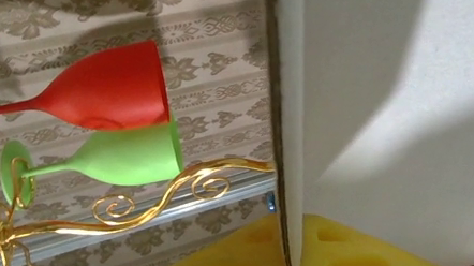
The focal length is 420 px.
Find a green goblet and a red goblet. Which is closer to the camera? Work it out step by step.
Green goblet: at (135, 156), depth ≈ 42.9 cm
Red goblet: at (112, 90), depth ≈ 37.2 cm
Depths: 37.2 < 42.9
Closer: red goblet
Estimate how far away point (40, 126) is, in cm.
57.0
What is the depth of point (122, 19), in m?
0.48
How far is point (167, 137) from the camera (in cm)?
43.1
